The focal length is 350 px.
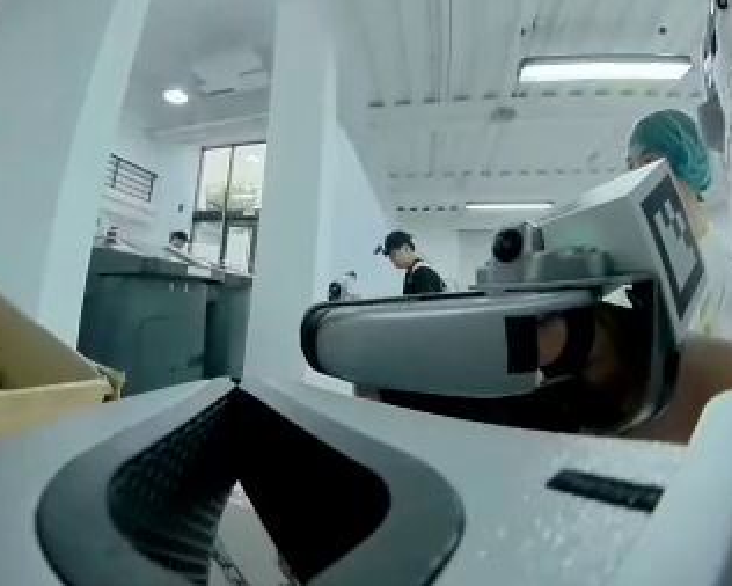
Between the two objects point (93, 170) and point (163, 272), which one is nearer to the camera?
point (93, 170)

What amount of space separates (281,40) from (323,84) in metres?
0.348

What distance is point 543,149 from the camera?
3.756 meters

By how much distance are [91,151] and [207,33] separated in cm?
354.8

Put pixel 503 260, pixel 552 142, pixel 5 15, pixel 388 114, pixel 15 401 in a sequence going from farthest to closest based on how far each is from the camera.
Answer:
1. pixel 552 142
2. pixel 388 114
3. pixel 5 15
4. pixel 15 401
5. pixel 503 260

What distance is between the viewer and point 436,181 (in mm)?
4584

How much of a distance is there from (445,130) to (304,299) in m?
2.778

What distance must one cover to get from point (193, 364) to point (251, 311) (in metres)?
0.303

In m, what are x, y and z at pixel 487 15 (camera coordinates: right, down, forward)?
(0.851, -1.577, 1.762)

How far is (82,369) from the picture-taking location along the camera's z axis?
14.67 inches

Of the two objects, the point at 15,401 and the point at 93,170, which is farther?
the point at 93,170

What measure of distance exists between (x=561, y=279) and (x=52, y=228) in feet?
2.202

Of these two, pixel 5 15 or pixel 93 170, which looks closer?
pixel 93 170

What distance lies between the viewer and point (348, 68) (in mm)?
2167

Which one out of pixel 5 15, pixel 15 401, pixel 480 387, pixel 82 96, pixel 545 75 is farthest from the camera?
pixel 545 75

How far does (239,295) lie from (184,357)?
55.7 cm

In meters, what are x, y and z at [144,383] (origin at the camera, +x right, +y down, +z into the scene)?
(-0.577, 0.275, 0.832)

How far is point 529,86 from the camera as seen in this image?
8.415ft

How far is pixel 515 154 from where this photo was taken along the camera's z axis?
3.901m

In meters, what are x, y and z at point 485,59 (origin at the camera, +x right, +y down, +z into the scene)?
(0.941, -1.562, 2.198)

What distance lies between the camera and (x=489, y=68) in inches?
90.98

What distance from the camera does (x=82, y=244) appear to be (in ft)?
1.613

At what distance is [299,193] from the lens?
1.260 m
